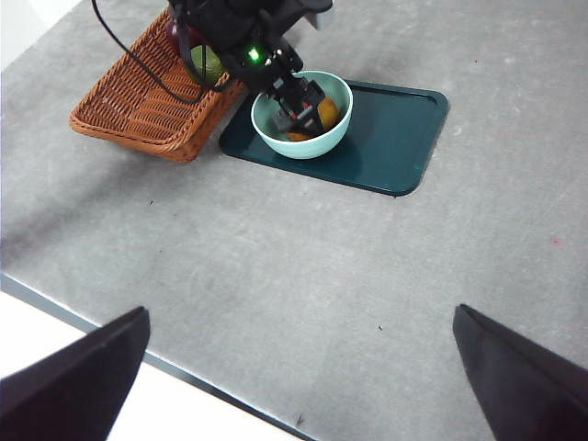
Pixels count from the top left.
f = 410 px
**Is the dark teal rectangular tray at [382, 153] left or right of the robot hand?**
Looks like right.

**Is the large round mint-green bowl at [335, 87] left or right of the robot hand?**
Looks like right.

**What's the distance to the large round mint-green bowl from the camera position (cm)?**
The large round mint-green bowl sits about 49.8 cm away.

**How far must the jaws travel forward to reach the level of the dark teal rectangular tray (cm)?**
38.2 cm from the fingertips.

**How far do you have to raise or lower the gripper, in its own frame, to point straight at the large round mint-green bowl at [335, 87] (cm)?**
In the tool frame, the vertical correction needed to align with the large round mint-green bowl at [335, 87] is 3.9 cm up.

